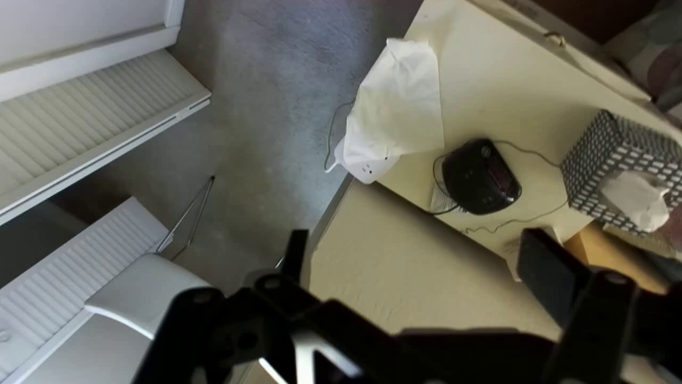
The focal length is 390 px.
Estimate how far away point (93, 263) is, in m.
2.145
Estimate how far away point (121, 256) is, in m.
2.236
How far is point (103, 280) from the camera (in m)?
2.138
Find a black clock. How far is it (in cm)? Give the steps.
Location: (482, 175)
Opposite edges: (456, 148), (498, 211)
Apparent size = √((498 - 456)² + (211 - 148)²) = 76 px
Real size ≈ 12.9 cm
Distance = focal length · real size / apparent size = 390 · 12.9 / 76 = 66.2 cm
